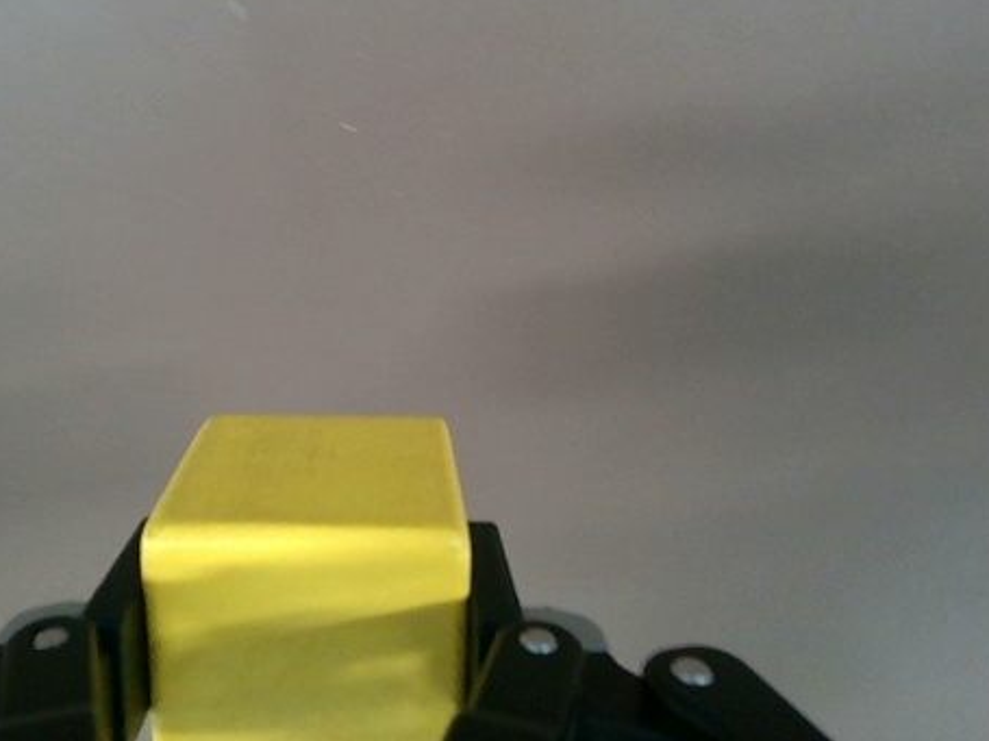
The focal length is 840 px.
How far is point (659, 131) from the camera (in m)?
0.371
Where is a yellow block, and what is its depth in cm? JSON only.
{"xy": [303, 542], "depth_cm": 13.0}
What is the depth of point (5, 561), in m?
0.439
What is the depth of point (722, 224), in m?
0.383
